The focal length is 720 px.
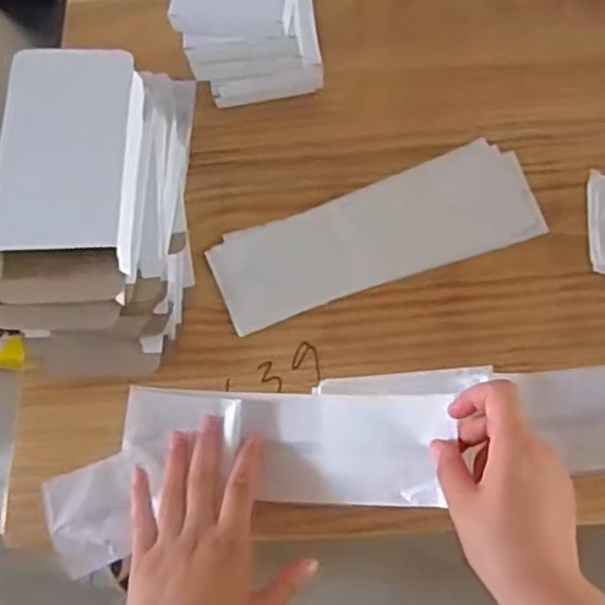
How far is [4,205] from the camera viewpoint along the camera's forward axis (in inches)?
19.50

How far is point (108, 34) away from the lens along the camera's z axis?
0.656m

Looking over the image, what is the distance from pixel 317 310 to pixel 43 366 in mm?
205

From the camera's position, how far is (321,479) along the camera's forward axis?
1.627 feet

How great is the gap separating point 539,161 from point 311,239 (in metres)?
0.201

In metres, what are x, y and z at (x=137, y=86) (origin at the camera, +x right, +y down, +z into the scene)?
(-0.115, -0.154, 0.526)

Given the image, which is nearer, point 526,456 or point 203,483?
point 526,456

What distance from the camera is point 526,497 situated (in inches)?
15.80

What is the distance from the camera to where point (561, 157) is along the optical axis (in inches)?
22.54

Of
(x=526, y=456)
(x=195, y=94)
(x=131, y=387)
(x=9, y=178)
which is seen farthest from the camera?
(x=195, y=94)

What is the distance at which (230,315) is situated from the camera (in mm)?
564

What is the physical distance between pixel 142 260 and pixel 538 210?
30.6cm

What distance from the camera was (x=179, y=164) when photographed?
1.877 ft

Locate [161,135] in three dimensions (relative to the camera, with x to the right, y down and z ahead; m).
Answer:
(-0.104, -0.126, 0.555)

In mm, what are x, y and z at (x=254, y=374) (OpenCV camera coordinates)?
(-34, 54, 549)

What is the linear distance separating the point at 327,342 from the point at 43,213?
216 millimetres

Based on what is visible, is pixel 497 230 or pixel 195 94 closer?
pixel 497 230

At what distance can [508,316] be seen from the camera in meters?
0.544

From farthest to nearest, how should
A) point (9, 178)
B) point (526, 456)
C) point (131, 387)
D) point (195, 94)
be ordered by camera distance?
point (195, 94) → point (131, 387) → point (9, 178) → point (526, 456)

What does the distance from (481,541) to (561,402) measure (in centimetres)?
15.0

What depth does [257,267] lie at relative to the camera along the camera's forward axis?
572 mm

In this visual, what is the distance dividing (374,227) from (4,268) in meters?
0.260

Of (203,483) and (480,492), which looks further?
(203,483)
